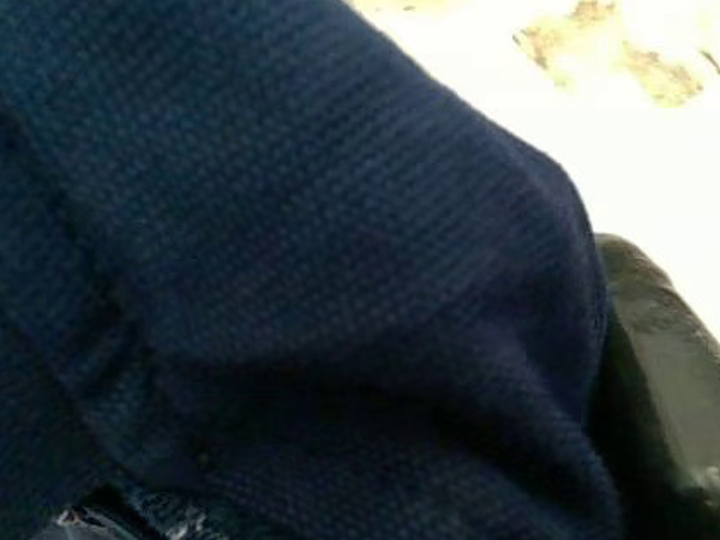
what depth is point <693, 345> at
In m, please.
About 0.063 m.
what depth is point <290, 206> at
In m, please.
About 0.056 m.
what depth is point <705, 381> at
In m, please.
About 0.059 m.
what depth is point <643, 16> at
In m, please.
About 1.155 m.
what depth is point <578, 287> at
In m, please.
About 0.059 m.
what depth is point <600, 348> at
In m, please.
About 0.063 m.
From the camera, how far is point <90, 186>? In m, please.
Around 0.058 m.
